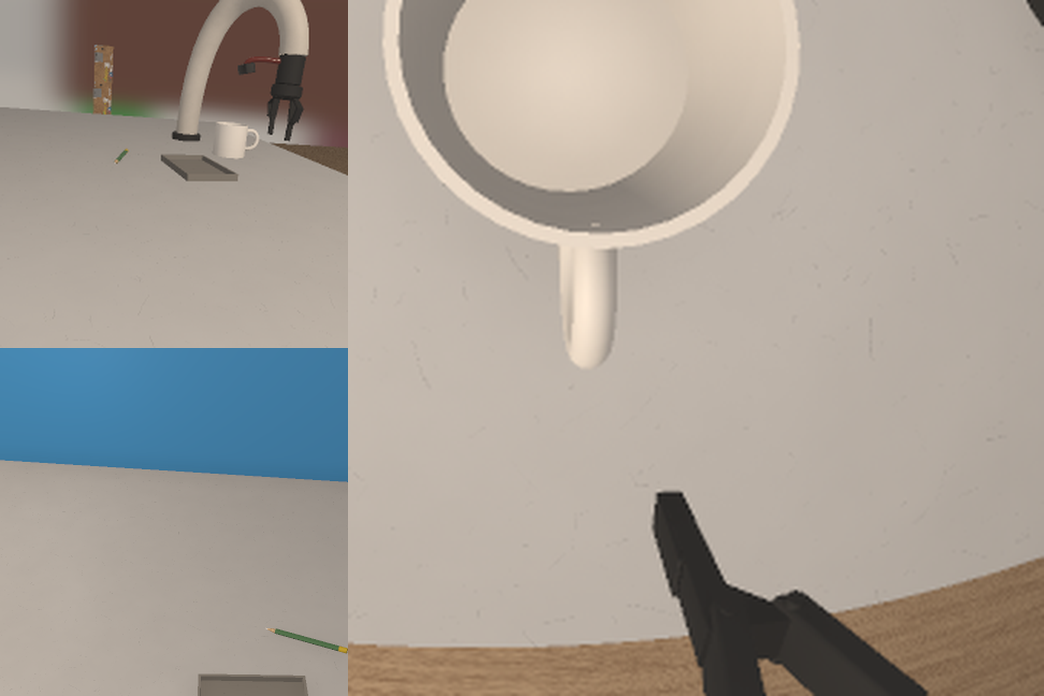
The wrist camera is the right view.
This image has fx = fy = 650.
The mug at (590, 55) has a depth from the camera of 0.18 m.
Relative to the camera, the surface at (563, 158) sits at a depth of 0.19 m.
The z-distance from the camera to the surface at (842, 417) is 0.25 m.
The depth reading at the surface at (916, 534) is 0.29 m.
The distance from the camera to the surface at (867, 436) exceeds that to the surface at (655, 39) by 0.08 m.
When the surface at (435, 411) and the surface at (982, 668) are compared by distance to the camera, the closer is the surface at (435, 411).
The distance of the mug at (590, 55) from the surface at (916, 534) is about 0.24 m.
